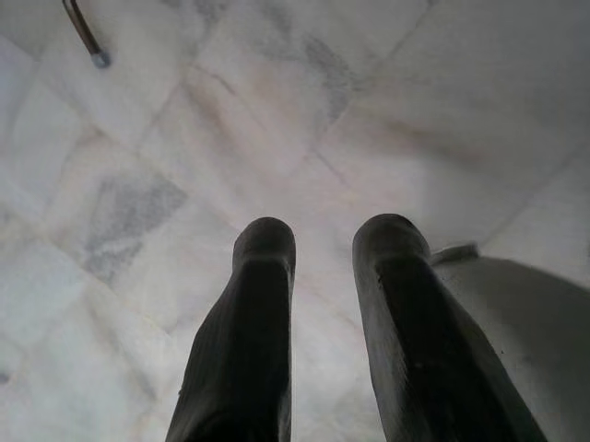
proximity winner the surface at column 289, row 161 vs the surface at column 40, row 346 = the surface at column 289, row 161
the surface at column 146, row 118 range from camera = 671 millimeters
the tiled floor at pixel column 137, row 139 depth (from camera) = 676 millimeters
